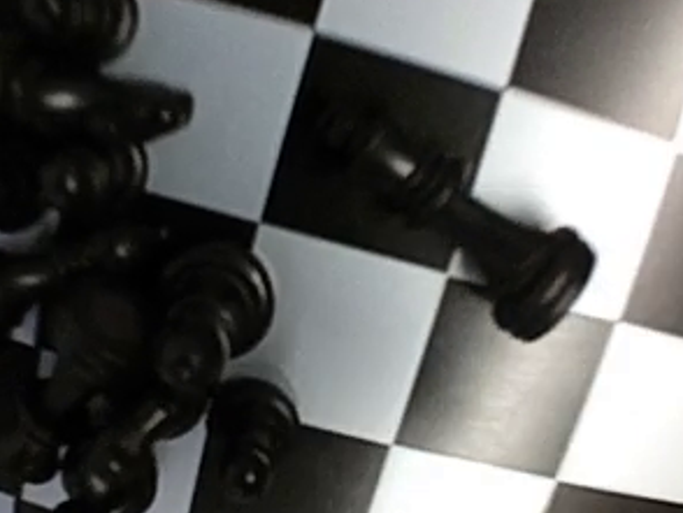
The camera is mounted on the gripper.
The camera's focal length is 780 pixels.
From the camera's point of view, is the spot at (644, 282) more than 29 cm away? No.
How far from the camera would you say the spot at (189, 200) is? Roughly 12.4 cm.
From the camera, how far is the spot at (73, 379)? Roughly 11.2 cm.
Now determine: the spot at (131, 428) or the spot at (509, 398), which is farther from the camera? The spot at (509, 398).
How far off is the spot at (619, 31) from whoever took this picture? Roughly 11.9 cm.
What's the camera's distance to the spot at (124, 172)? Roughly 11.5 cm.
how far the spot at (189, 200) from the spot at (73, 379) Roughly 3.4 cm.
